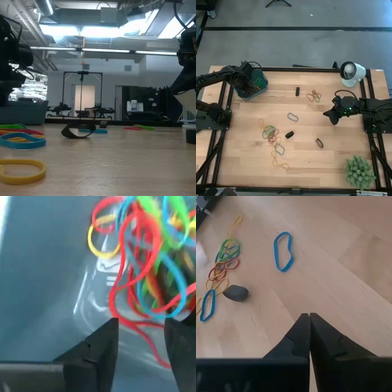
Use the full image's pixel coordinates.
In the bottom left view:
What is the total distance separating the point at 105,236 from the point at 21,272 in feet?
0.22

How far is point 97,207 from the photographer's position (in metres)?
0.12

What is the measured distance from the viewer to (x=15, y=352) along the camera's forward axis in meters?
0.10

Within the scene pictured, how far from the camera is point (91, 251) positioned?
0.14 metres

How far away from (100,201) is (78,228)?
0.03 meters

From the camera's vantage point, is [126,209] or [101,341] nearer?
[101,341]

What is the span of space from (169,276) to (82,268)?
6.4 cm

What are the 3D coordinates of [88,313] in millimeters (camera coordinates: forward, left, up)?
(152, 7, -16)

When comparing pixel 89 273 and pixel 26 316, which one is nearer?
pixel 26 316

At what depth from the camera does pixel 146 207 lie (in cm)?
10.8

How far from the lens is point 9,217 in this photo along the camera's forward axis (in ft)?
0.24

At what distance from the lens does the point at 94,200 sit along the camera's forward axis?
120mm

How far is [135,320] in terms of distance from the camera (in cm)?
14.3

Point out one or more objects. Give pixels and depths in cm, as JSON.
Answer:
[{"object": "bin", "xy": [34, 281], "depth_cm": 10.2}]

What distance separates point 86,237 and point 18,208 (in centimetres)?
5.8

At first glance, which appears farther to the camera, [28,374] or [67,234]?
[67,234]

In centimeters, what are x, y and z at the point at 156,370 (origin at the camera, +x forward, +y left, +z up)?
(14.4, -4.8, -6.3)

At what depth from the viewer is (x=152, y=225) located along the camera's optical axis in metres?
0.11
